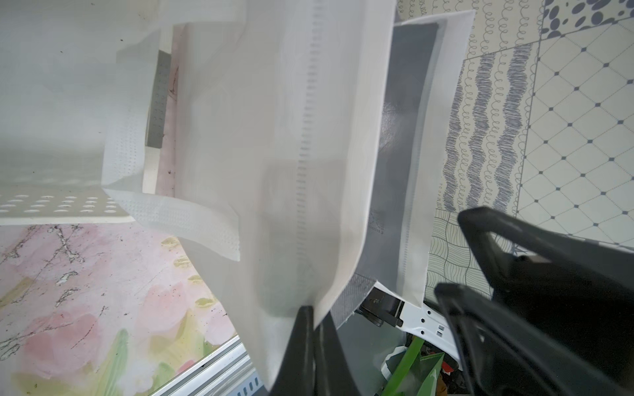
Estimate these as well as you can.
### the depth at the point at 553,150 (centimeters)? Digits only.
44

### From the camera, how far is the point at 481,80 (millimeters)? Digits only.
499

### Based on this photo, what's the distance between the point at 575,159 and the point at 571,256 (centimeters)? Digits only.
51

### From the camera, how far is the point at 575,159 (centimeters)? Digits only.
42

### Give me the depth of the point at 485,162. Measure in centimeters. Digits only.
53

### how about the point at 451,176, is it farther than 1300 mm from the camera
no

